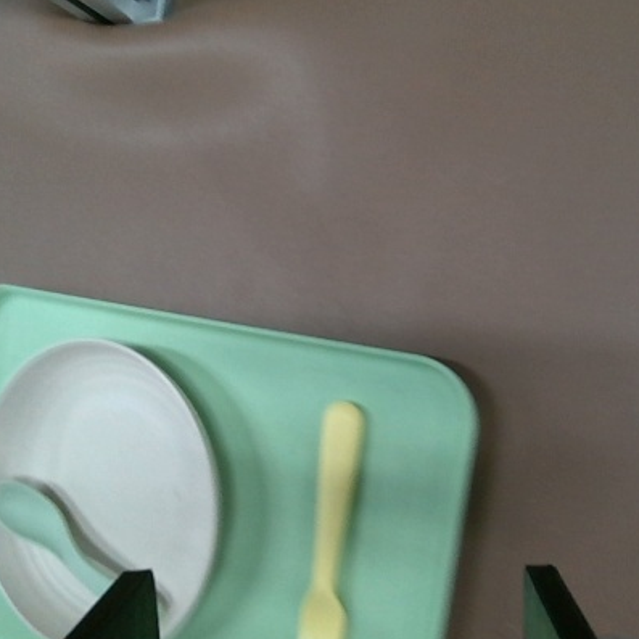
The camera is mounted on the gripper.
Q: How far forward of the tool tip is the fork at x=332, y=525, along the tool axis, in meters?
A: About 0.177 meters
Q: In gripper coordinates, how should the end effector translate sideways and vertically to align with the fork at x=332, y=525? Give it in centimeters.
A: Left: 1.5 centimeters, down: 5.9 centimeters
